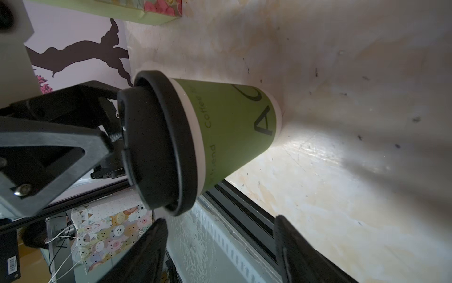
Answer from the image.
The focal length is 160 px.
The estimated width of the black sip lid is 1.4 inches.
The camera is separated from the green-sided paper cup by 3.4 inches.
The black sip lid sits 3.3 inches from the camera.
